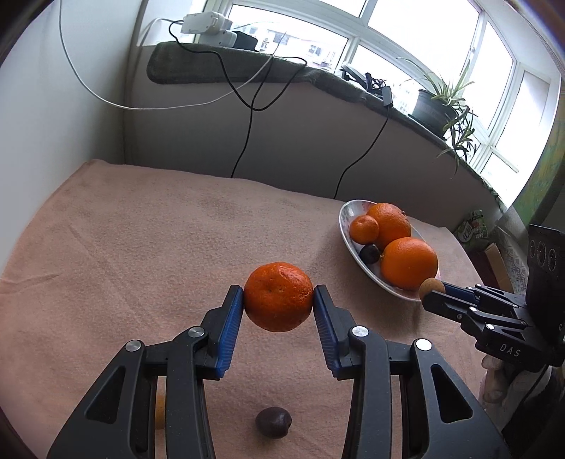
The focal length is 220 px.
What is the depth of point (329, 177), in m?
0.484
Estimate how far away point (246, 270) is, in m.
0.208
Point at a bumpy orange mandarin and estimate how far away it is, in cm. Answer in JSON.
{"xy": [278, 296], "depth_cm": 11.0}
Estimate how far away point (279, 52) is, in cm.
85.2
